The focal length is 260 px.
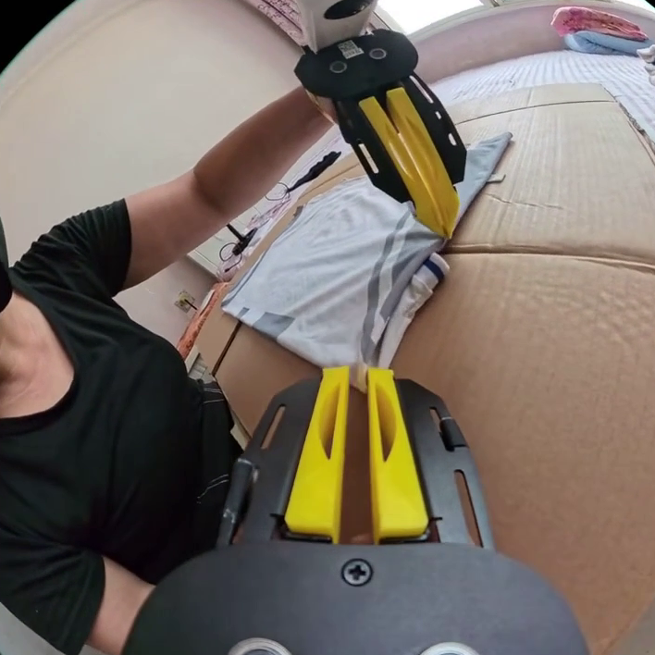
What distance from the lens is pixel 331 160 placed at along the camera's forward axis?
70.22 inches

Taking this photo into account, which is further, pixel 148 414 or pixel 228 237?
pixel 228 237

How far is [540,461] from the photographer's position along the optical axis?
12.5 centimetres

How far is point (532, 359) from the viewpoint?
6.59 inches

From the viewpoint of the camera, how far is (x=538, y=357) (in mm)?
164

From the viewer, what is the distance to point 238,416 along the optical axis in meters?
0.471

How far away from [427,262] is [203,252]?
215.1cm

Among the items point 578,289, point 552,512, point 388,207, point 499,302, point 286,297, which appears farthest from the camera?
point 286,297

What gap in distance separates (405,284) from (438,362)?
10.5cm

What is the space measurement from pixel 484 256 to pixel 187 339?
1.833m

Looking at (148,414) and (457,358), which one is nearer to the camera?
(457,358)

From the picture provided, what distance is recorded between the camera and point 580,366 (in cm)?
13.4

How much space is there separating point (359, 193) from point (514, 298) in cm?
57.5

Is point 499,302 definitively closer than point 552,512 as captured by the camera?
No

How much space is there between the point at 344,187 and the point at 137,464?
0.892 metres

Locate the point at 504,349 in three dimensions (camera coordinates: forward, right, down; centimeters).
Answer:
(19.0, 15.3, 1.4)

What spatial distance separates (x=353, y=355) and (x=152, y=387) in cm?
32.9

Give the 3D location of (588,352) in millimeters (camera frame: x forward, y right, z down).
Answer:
(133, 199, 10)

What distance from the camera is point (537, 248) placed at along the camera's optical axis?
213 mm

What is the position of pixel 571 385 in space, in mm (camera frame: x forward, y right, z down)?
(134, 180, 36)

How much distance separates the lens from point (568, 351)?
0.147 metres

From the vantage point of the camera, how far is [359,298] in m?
0.374

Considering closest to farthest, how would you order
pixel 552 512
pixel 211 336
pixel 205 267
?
pixel 552 512 < pixel 211 336 < pixel 205 267
